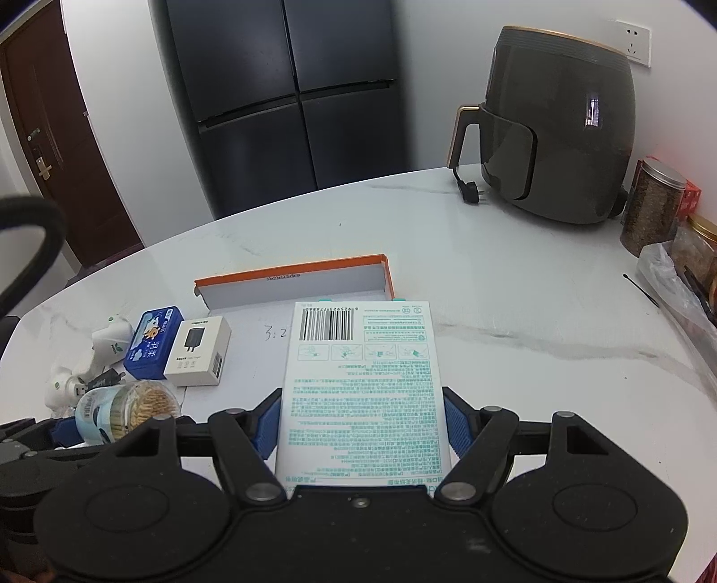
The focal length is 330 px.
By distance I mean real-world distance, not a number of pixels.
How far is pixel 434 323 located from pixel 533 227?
0.26 m

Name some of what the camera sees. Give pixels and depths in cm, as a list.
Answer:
- tray [291,274]: 36.8 cm
- jar [121,411]: 14.2 cm

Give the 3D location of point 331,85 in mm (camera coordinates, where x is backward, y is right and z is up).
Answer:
(-1067, -108, 885)

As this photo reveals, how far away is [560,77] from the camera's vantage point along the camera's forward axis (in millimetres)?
298

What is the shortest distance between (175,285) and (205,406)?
23.5 centimetres

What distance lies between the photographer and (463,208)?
0.50m

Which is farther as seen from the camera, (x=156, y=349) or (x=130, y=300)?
(x=130, y=300)

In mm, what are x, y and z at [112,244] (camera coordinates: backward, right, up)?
(-1939, -1827, 529)

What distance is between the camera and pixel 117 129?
0.86m

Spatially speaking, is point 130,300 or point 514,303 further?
point 130,300

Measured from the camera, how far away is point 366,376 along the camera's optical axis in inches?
5.14

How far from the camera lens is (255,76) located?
952 mm

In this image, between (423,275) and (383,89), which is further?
(383,89)

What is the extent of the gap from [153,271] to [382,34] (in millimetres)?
1196

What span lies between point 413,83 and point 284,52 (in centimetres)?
52.0

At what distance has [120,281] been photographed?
0.49 m

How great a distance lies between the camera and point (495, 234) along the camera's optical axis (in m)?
0.45

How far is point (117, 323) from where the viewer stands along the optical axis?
34.7 cm
